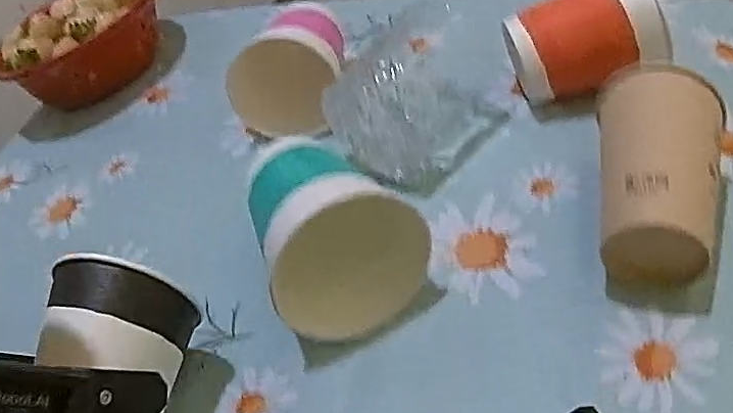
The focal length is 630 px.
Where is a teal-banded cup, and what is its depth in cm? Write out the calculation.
Location: (346, 249)
Endpoints: (263, 253), (418, 213)
Apparent span = √((418 - 263)² + (253 - 213)²) = 160 px
Real span ≈ 6.9 cm
Distance from the camera = focal length × real span / apparent span = 630 × 6.9 / 160 = 27.2 cm
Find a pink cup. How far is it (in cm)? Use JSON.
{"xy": [279, 79], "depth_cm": 38.7}
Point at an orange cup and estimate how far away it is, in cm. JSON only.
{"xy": [573, 42], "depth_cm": 31.9}
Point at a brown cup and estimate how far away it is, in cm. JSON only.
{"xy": [658, 110], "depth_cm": 24.3}
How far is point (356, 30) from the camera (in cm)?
49.3
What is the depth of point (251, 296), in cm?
33.5
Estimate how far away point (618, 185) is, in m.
0.244
